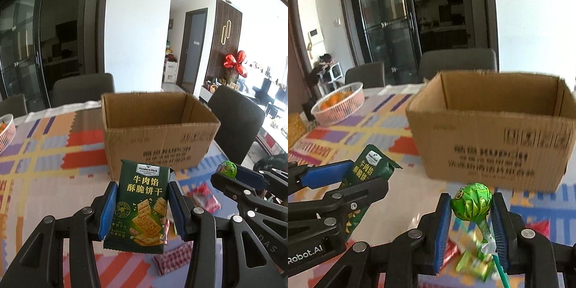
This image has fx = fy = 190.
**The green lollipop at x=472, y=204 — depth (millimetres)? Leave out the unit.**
99

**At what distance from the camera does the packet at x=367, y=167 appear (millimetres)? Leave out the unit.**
151

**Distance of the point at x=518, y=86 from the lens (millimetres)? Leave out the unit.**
300

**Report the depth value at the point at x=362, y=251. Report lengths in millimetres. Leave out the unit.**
68

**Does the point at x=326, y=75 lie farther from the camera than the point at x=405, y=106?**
yep

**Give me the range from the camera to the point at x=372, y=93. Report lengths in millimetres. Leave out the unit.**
839

